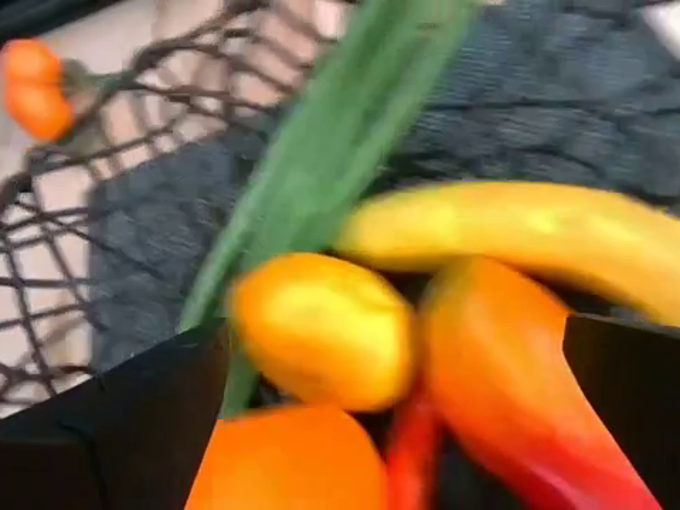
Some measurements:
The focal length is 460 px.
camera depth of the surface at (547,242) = 14.9 cm
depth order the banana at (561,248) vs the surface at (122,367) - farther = The banana at (561,248)
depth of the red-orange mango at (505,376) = 13.8 cm
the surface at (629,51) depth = 15.4 cm
